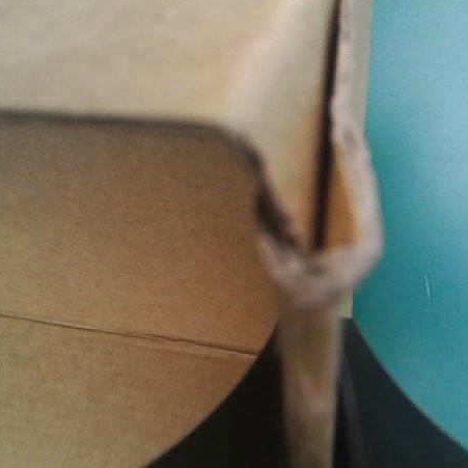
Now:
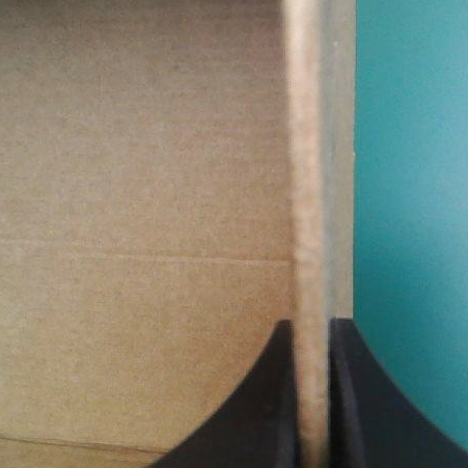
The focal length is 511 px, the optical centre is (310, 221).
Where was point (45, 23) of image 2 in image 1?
out of view
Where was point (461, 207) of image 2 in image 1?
out of view
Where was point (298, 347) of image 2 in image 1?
moved
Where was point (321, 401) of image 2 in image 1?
moved
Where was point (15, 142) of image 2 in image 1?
out of view
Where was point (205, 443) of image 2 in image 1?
on the gripper
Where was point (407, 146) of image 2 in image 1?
out of view
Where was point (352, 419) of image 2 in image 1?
on the gripper
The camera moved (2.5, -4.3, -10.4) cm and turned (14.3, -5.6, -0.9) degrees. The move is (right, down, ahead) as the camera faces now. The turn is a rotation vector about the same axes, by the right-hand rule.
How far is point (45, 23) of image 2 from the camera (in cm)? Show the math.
Match in image 1: out of view, so can't triangulate
Depth by eye ≈ 16.3 cm
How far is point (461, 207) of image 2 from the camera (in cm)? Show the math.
Match in image 1: out of view, so can't triangulate
Depth by eye ≈ 32.2 cm
